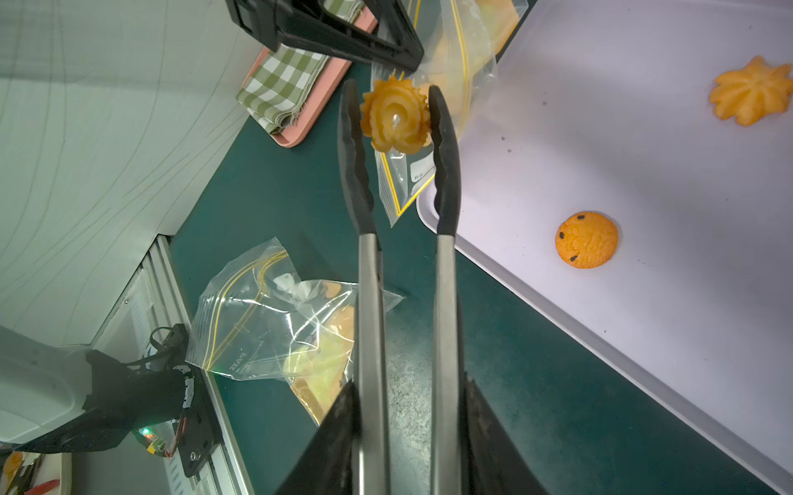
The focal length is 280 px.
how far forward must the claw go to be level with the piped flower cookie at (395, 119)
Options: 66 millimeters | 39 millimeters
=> 66 millimeters
